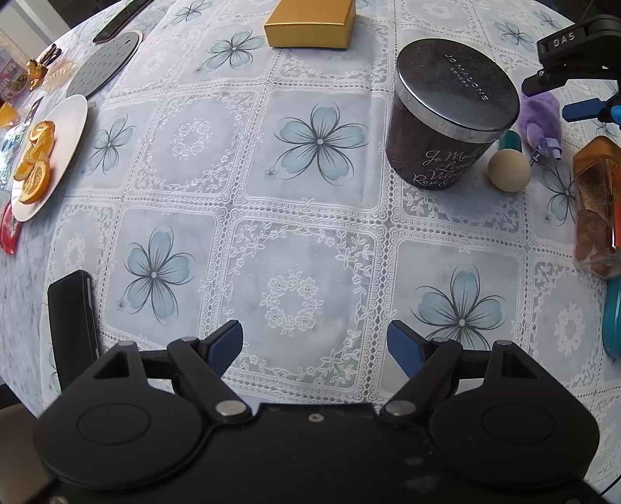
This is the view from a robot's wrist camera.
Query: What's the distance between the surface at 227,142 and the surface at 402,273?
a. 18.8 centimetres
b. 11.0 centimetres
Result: a.
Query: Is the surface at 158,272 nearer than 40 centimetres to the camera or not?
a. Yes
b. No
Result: a.
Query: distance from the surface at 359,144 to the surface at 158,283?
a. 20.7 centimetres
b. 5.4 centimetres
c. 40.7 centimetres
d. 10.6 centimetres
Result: a.
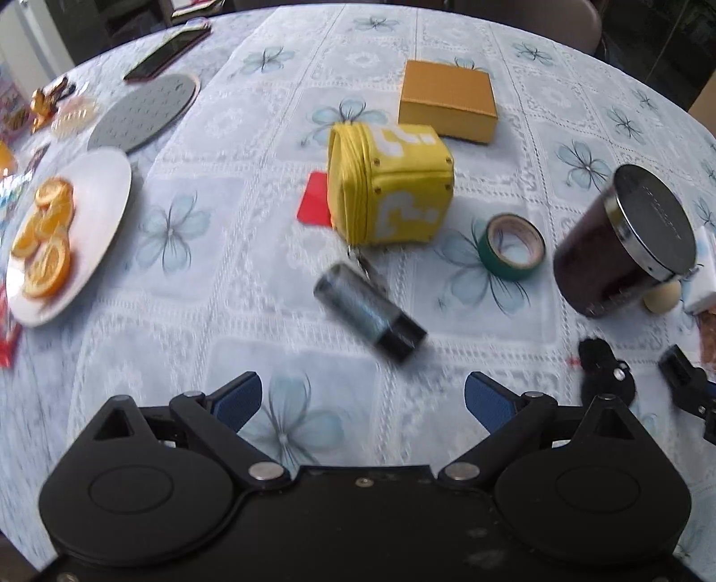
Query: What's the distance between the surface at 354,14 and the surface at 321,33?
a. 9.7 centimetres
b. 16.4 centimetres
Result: a.
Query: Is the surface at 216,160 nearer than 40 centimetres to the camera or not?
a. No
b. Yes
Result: b.
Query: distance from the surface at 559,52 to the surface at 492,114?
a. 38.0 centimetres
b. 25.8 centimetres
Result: a.
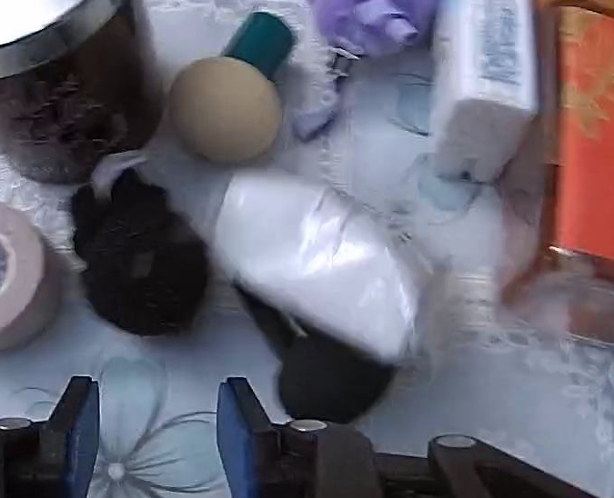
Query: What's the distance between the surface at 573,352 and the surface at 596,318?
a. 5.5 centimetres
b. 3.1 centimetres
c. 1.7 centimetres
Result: b.
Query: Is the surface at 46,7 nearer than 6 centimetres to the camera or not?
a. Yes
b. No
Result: b.
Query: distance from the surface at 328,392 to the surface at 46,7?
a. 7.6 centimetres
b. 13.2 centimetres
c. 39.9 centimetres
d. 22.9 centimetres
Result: b.
